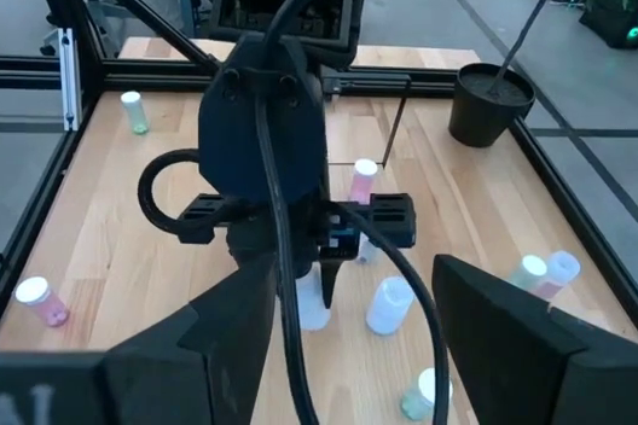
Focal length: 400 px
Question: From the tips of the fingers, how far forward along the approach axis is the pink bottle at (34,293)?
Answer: Estimated 21.5 centimeters.

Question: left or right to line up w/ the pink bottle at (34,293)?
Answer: Left.

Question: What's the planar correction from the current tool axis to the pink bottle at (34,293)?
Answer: You'd move 27.1 centimeters to the left and 14.8 centimeters down.

